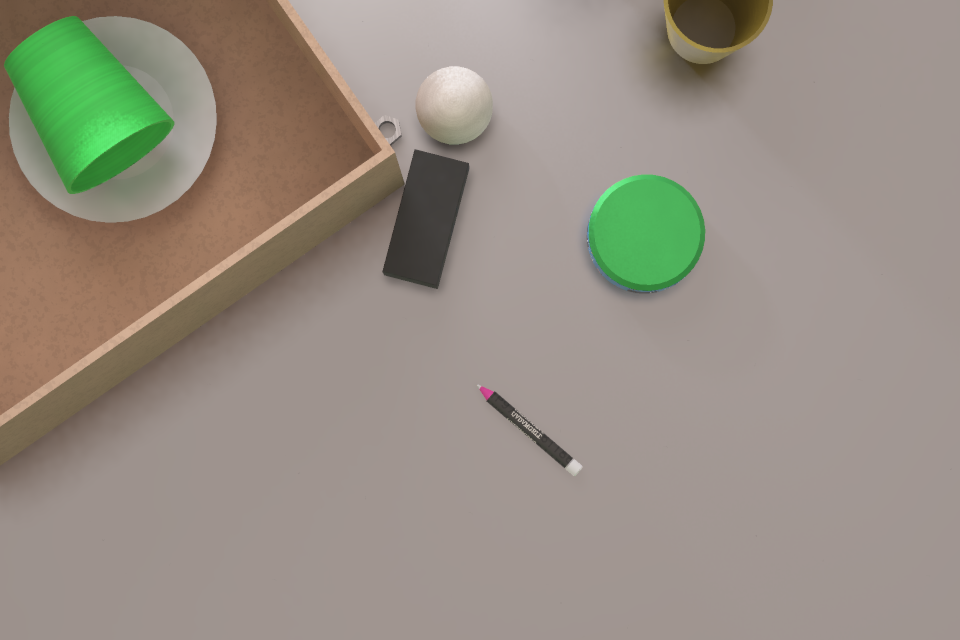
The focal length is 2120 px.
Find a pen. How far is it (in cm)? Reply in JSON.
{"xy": [531, 431], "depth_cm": 155.4}
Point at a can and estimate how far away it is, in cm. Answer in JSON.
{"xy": [645, 233], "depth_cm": 153.8}
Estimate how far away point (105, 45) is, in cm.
156.9
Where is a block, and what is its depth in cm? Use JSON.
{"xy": [426, 219], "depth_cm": 154.2}
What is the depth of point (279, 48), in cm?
157.9
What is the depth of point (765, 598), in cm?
155.6
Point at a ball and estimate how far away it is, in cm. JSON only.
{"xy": [454, 105], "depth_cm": 152.2}
